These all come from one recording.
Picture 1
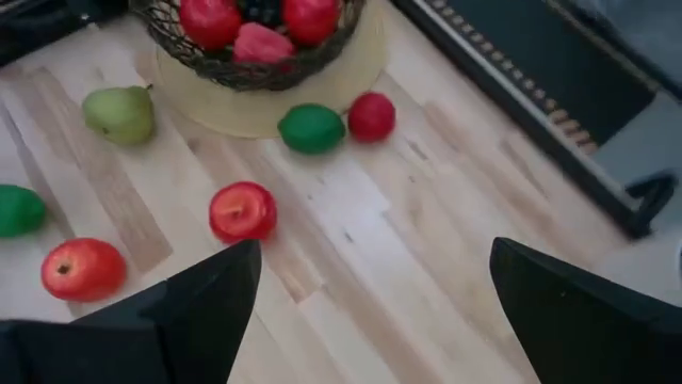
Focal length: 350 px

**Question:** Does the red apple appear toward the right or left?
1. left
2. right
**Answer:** 1. left

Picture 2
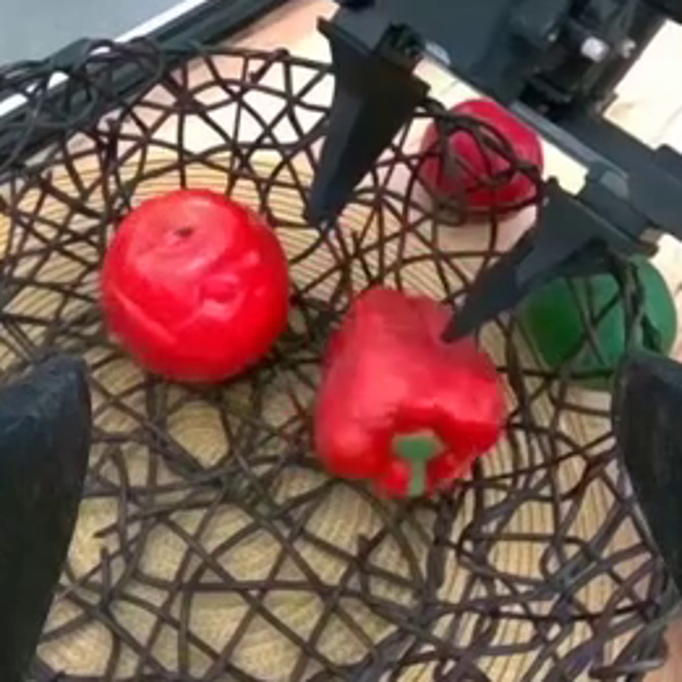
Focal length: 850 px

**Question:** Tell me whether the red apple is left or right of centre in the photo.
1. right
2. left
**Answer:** 2. left

